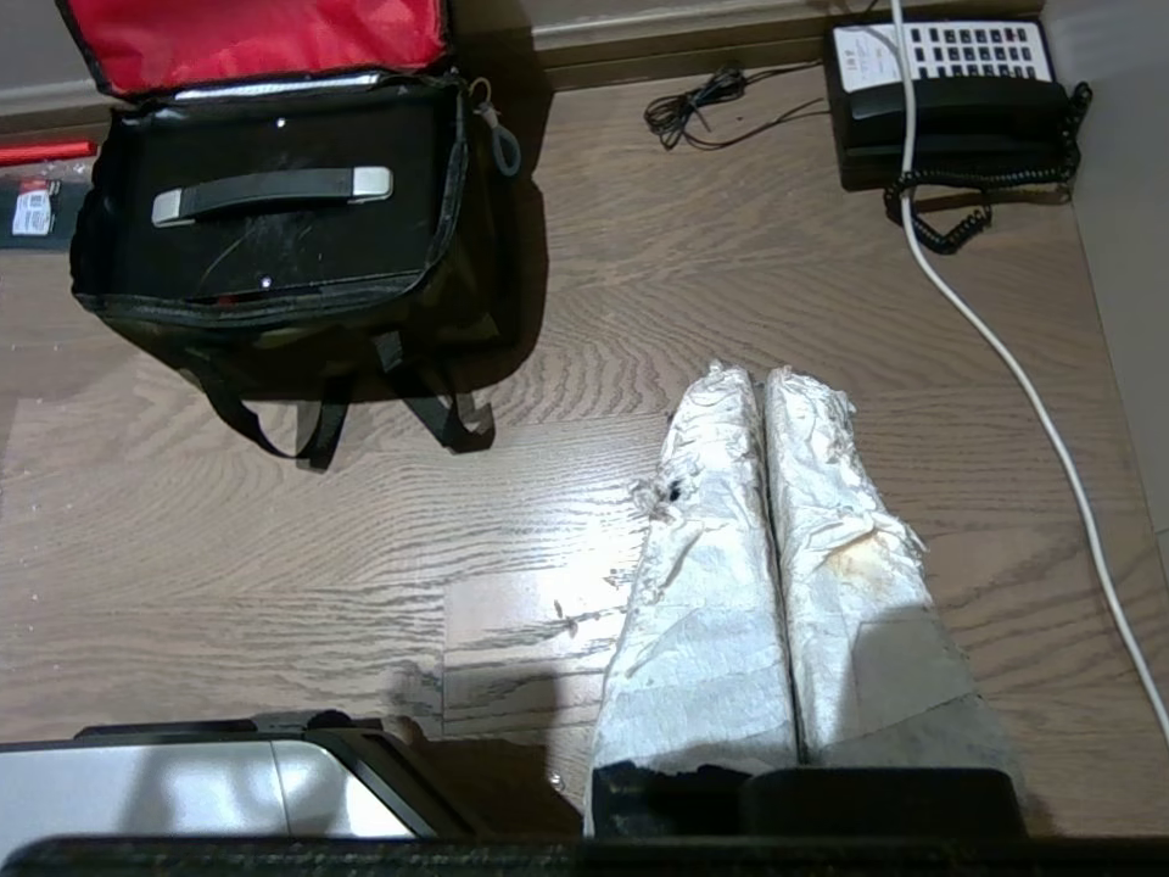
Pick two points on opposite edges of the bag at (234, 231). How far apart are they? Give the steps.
Physical size ≈ 32.1 cm
Opposite edges: (73, 240), (493, 219)
Size in pixels = sqrt((493 - 73)^2 + (240 - 219)^2) = 421 px
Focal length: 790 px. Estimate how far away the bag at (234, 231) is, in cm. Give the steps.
Depth = focal length * physical size / size in pixels = 790 * 32.1 / 421 = 60.2 cm
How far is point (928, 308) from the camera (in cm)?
71.5
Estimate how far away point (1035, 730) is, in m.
0.614
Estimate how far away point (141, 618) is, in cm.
68.5
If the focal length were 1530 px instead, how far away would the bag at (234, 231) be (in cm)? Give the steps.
Depth = focal length * physical size / size in pixels = 1530 * 32.1 / 421 = 116.7 cm
